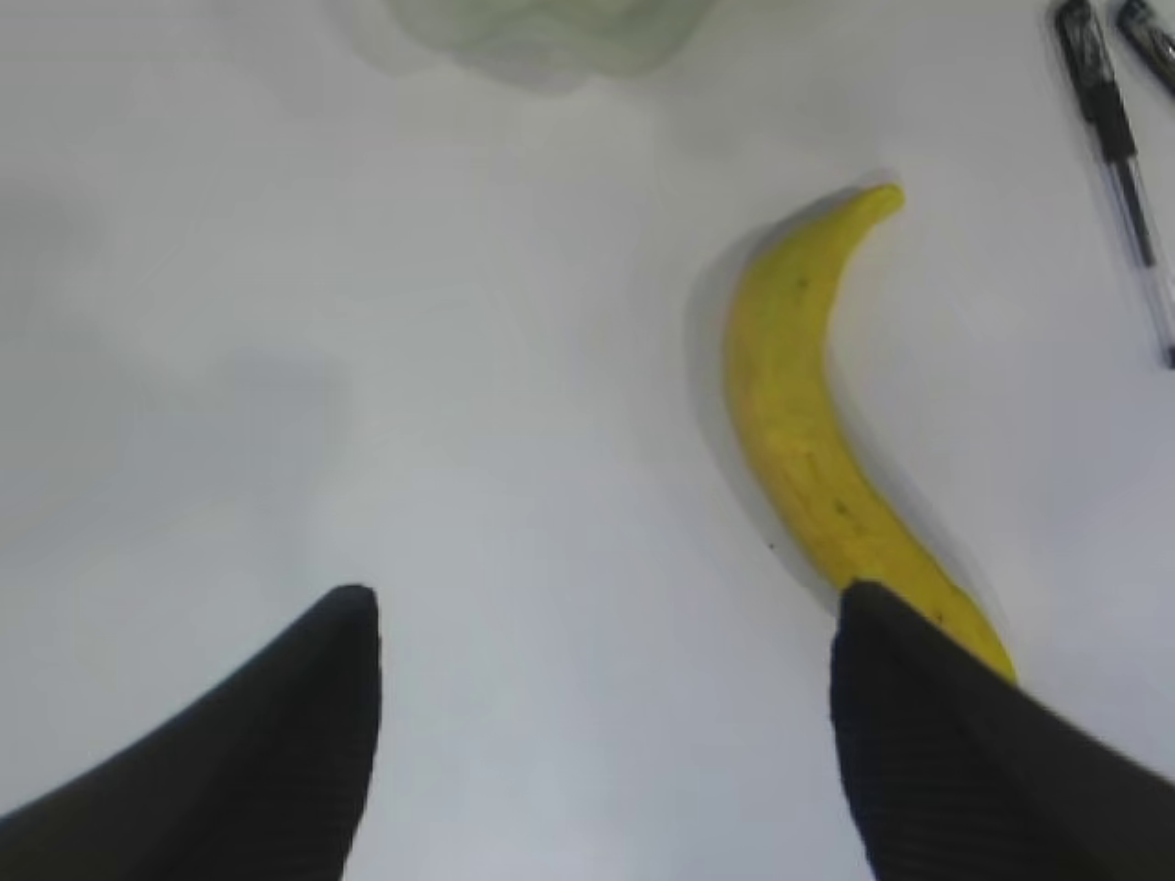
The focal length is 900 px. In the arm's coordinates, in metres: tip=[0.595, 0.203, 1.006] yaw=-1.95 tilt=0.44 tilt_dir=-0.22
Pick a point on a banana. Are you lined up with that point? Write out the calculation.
Banana: pixel (808, 423)
Going straight down, the gripper lands at: (641, 532)
Gap right in the picture ≈ 0.058 m
Gap up in the picture ≈ 0.040 m
Picture right, in the arm's axes = (cos(yaw), sin(yaw)) = (cos(-1.95), sin(-1.95)) = (-0.370, -0.929)
Picture up, in the arm's axes = (-sin(yaw), cos(yaw)) = (0.929, -0.370)
Move = gap right · picture right + gap up · picture up = 0.058 · (-0.370, -0.929) + 0.040 · (0.929, -0.370) = (0.016, -0.069) m
Target = tip + move = (0.595, 0.203) + (0.016, -0.069) = (0.611, 0.134) m
Length of the move = √(0.016² + (-0.069)²) = 0.071 m
Lined up (within 0.02 m)? 0.071 ≥ 0.02, so no
